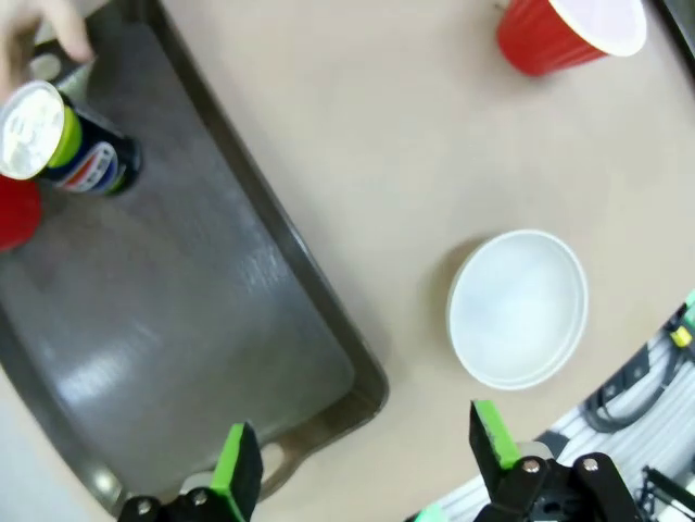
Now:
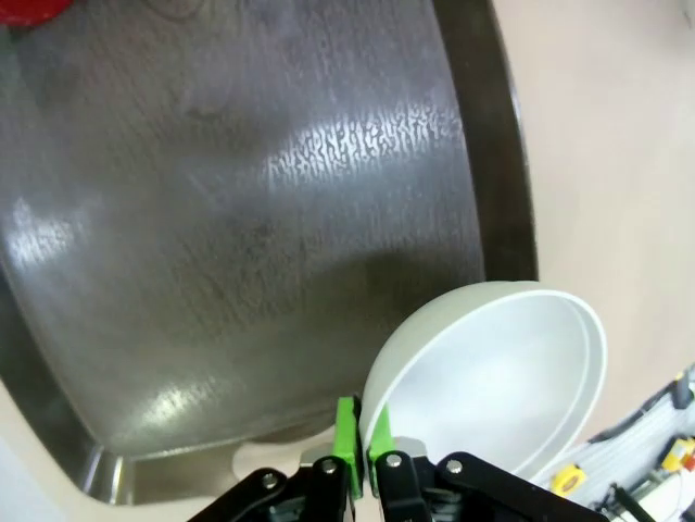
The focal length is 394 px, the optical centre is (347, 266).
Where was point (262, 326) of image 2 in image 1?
[192, 387]
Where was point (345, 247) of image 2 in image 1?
[221, 330]
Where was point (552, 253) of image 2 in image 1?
[383, 293]
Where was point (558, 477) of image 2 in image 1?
hidden
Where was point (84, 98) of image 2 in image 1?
[66, 279]
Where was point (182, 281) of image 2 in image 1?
[142, 368]
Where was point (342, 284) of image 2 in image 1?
[228, 353]
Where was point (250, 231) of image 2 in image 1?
[166, 333]
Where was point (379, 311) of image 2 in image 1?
[258, 365]
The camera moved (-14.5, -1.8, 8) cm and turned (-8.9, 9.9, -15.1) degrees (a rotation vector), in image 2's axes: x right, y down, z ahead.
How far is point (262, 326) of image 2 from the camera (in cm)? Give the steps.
In image 1: (192, 387)
Lens distortion: too large to triangulate
Depth by eye ≈ 18.9 cm
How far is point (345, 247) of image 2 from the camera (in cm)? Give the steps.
In image 1: (221, 330)
Lens distortion: small
With the camera's turn undone = (221, 330) rotated by (8.9, -9.9, 15.1) degrees = (137, 225)
Shift in x = 137 - 345 = -208 px
Pixels from centre = 137 - 347 = -210 px
Depth = (focal length * move right - pixels from centre * move ahead) / shift = (394 * (-14.5) - (-210) * 8) / (-208) = (-5713 - (-1680)) / (-208) = -4033 / (-208) = 19.4 cm
